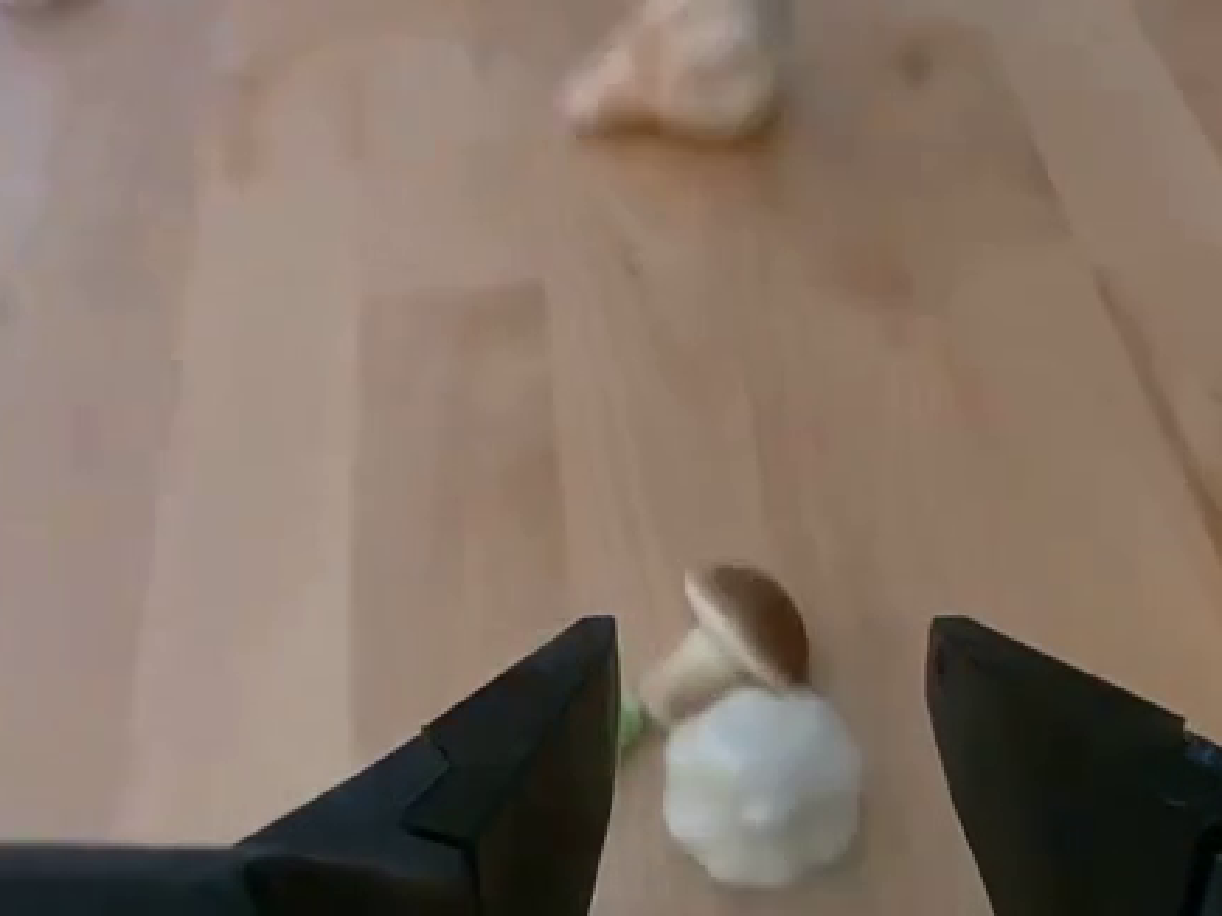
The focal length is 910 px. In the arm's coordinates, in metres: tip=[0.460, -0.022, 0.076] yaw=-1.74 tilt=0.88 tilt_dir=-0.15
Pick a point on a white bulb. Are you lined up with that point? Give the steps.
White bulb: at (759, 757)
Where the gripper would land if it went straight down: (766, 778)
Offset right in the image ≈ -0.001 m
Offset up in the image ≈ 0.004 m
Image right, in the arm's axes = (cos(yaw), sin(yaw)) = (cos(-1.74), sin(-1.74)) = (-0.168, -0.986)
Image up, in the arm's axes = (-sin(yaw), cos(yaw)) = (0.986, -0.168)
Move = offset right · image right + offset up · image up = -0.001 · (-0.168, -0.986) + 0.004 · (0.986, -0.168) = (0.004, 0.000) m
Target = tip + move = (0.460, -0.022) + (0.004, 0.000) = (0.464, -0.022) m
Distance to move = √(0.004² + 0.000²) = 0.004 m
Lined up (within 0.02 m)? 0.004 < 0.02, so yes
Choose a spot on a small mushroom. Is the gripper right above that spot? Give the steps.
Small mushroom: at (748, 647)
Where the gripper would land if it went straight down: (766, 778)
Offset right in the image ≈ -0.002 m
Offset up in the image ≈ 0.025 m
Image right, in the arm's axes = (cos(yaw), sin(yaw)) = (cos(-1.74), sin(-1.74)) = (-0.168, -0.986)
Image up, in the arm's axes = (-sin(yaw), cos(yaw)) = (0.986, -0.168)
Move = offset right · image right + offset up · image up = -0.002 · (-0.168, -0.986) + 0.025 · (0.986, -0.168) = (0.025, -0.002) m
Target = tip + move = (0.460, -0.022) + (0.025, -0.002) = (0.485, -0.024) m
Distance to move = √(0.025² + (-0.002)²) = 0.025 m
Lined up (within 0.02 m)? 0.025 ≥ 0.02, so no
